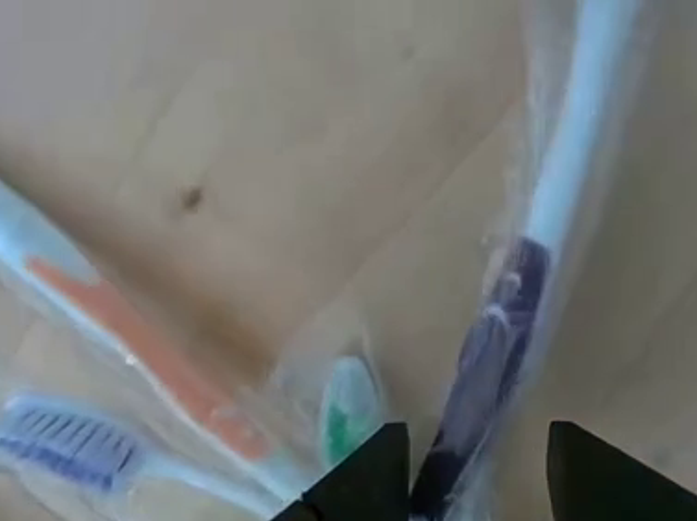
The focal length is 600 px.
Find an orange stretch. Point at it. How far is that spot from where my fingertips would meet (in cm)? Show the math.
Where the fingertips would meet: pixel (474, 443), depth ~ 11.0 cm
Orange stretch: pixel (202, 398), depth ~ 12.8 cm
Forward = object depth - fingertip depth = 12.8 - 11.0 = 1.8 cm
Right of the fingertips ~ -5.6 cm
Down from the fingertips ~ -0.6 cm
Total distance = sqrt(forward**2 + right**2 + down**2) = sqrt(1.8**2 + (-5.6)**2 + (-0.6)**2) = 5.9 cm
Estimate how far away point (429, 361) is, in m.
0.117
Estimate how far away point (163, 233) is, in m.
0.120
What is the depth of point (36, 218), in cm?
12.2
